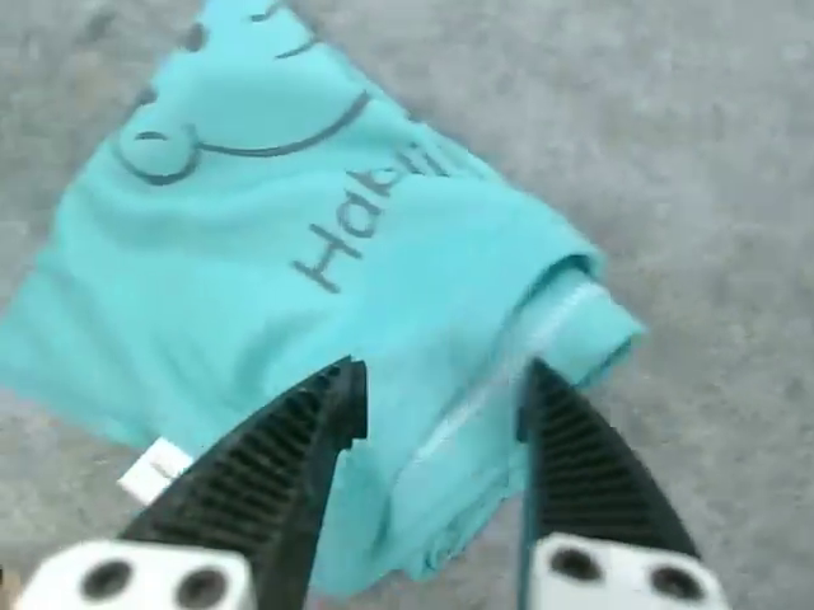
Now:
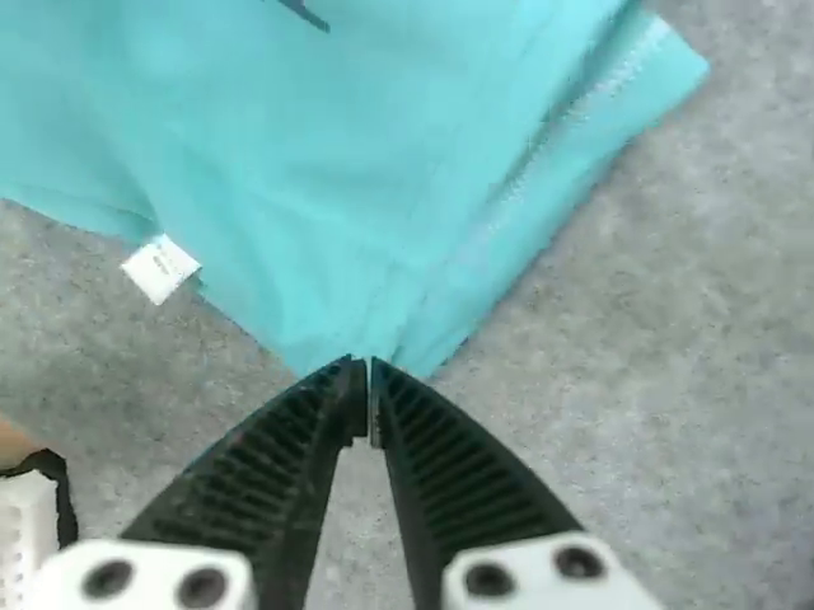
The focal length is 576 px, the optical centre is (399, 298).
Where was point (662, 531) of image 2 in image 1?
out of view
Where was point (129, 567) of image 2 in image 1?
on the gripper
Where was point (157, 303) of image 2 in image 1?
hidden
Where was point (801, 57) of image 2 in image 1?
[766, 317]
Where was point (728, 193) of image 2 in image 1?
[714, 424]
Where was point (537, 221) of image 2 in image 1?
hidden
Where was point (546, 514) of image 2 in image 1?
on the gripper
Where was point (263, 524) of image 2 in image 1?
on the gripper
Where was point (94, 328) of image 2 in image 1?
hidden
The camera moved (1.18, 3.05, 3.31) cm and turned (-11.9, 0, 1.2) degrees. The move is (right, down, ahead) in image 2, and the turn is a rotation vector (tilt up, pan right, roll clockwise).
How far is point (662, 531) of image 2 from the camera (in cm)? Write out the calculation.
In image 1: out of view, so can't triangulate
Depth ≈ 22.2 cm
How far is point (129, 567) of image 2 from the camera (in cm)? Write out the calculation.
In image 1: it moves with the camera, so can't triangulate
Depth ≈ 7.3 cm
